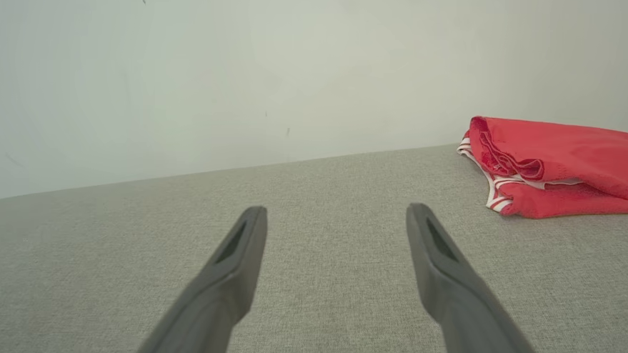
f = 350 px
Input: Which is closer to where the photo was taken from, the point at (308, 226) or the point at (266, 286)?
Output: The point at (266, 286) is nearer the lens.
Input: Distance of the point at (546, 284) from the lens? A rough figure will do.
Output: Somewhere near 214 millimetres.
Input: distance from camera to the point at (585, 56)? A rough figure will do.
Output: It's 530 millimetres away.
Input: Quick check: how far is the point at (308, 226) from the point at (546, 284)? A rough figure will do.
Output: Best guess: 193 millimetres.
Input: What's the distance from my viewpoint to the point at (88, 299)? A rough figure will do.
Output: Estimated at 288 millimetres.
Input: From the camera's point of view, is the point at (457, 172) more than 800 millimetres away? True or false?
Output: false
